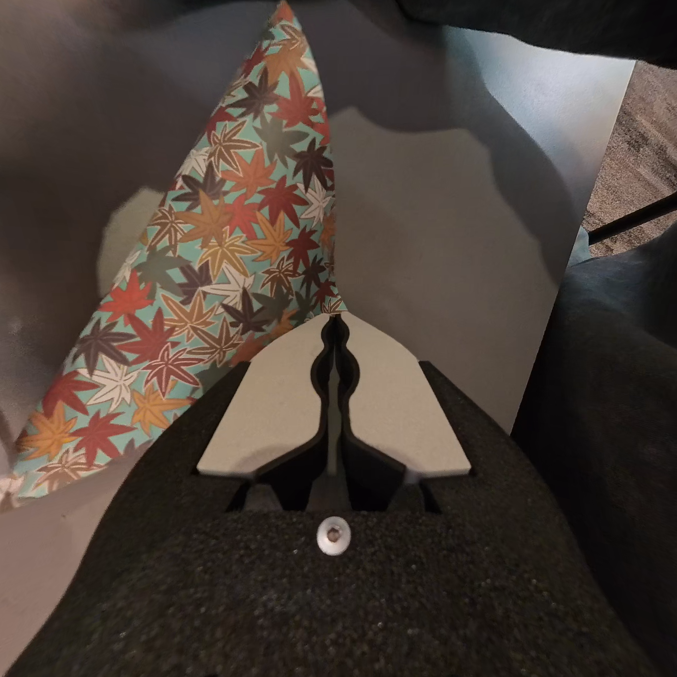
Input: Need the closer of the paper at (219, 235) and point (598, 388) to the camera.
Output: the paper at (219, 235)
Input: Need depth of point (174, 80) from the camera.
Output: around 14.0 cm
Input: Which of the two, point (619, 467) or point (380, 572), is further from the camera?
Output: point (619, 467)
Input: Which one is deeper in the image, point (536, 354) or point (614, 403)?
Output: point (536, 354)
